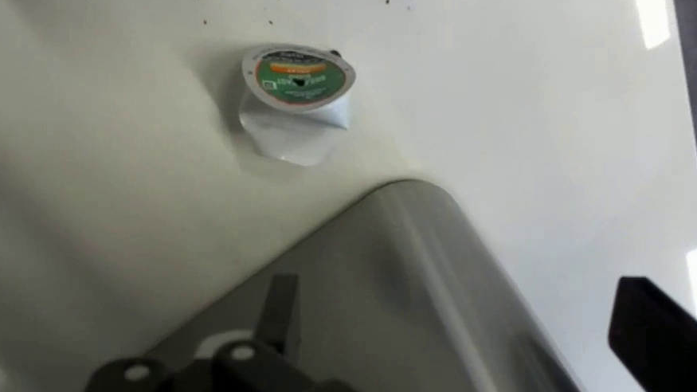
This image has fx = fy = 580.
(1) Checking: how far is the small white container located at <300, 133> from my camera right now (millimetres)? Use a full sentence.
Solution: Looking through the camera, the small white container located at <300, 133> is about 264mm away.
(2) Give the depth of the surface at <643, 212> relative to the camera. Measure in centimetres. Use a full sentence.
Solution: Along the camera's viewing axis, the surface at <643, 212> is 37cm out.
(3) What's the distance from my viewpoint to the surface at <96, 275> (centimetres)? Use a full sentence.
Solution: The depth of the surface at <96, 275> is 32cm.
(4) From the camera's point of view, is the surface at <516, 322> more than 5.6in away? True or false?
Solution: true
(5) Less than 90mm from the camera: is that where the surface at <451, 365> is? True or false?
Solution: false
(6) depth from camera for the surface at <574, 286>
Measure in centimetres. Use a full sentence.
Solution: The distance from the camera to the surface at <574, 286> is 39cm.
